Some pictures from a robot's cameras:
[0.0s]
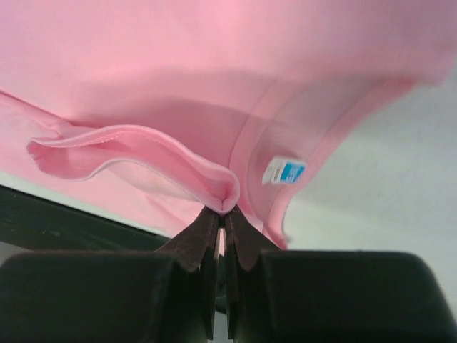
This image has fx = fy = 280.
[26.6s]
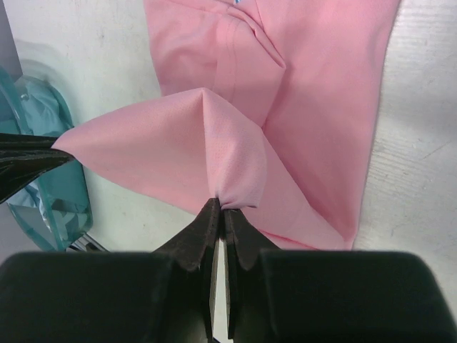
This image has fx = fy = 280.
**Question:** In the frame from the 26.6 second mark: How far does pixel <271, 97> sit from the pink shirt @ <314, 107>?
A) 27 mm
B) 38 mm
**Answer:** B

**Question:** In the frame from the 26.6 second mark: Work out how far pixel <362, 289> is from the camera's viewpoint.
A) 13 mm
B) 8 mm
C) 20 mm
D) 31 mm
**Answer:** D

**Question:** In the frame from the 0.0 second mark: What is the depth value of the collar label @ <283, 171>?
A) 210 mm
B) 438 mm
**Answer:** A

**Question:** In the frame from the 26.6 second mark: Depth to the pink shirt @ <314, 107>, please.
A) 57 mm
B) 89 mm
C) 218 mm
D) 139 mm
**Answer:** C

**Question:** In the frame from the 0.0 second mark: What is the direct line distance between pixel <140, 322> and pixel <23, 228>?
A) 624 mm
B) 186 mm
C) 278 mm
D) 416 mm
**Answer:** D

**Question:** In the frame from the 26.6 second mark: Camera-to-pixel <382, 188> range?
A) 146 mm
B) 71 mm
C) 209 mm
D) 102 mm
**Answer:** C

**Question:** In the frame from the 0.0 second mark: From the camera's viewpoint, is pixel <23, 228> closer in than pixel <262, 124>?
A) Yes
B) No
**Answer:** B

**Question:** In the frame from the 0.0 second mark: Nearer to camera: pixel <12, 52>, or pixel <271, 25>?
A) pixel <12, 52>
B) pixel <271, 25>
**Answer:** B

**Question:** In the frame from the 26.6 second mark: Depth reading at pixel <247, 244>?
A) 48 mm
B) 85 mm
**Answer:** B

